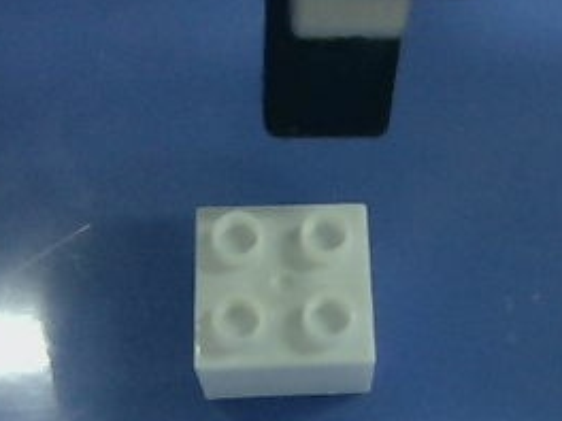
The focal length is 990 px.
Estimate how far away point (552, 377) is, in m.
0.20
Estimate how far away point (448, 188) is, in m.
0.21
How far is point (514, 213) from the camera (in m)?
0.21
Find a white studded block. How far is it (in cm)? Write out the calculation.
Position in the image: (282, 271)
Opposite edges: (279, 206), (285, 393)
Size in the image = √((285 − 279)² + (393 − 206)²) = 187 px
Real size ≈ 3.5 cm
Depth = focal length × real size ÷ size in the image = 990 × 3.5 ÷ 187 = 18.5 cm
